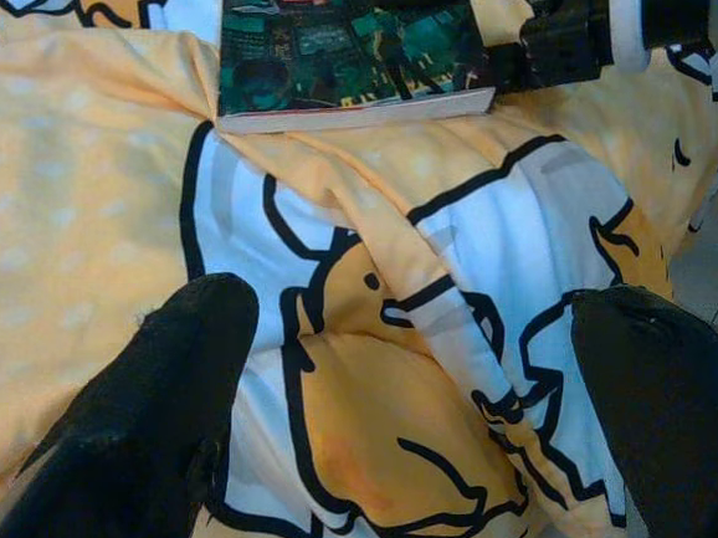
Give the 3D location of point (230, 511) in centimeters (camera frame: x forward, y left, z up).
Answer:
(19.1, 4.8, -9.0)

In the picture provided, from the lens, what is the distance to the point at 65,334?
19.4 cm

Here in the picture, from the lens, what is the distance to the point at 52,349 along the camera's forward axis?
192 millimetres

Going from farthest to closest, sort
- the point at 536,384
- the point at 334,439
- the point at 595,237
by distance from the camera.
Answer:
the point at 595,237 → the point at 536,384 → the point at 334,439

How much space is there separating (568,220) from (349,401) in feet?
0.47

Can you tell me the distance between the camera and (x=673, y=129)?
32.9cm

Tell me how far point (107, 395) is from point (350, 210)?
173mm

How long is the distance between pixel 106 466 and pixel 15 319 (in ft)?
0.57

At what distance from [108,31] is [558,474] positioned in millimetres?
318

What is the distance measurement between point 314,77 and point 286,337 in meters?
0.15

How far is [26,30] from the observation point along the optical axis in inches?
11.82

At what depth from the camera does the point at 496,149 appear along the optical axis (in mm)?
255

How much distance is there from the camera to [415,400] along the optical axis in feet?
0.73

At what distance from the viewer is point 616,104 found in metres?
0.30

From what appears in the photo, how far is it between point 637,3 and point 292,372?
191 millimetres

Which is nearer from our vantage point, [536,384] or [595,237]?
[536,384]

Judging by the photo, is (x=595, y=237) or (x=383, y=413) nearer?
(x=383, y=413)

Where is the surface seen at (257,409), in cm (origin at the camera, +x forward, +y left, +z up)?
(19.1, 3.7, -5.3)

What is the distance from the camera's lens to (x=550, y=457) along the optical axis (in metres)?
0.23

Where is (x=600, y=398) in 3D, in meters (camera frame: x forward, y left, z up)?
(0.090, -0.043, -0.023)

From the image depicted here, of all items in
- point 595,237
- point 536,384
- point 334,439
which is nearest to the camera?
point 334,439

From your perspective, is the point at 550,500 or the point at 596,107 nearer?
the point at 550,500

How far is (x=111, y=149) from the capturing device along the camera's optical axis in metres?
0.24
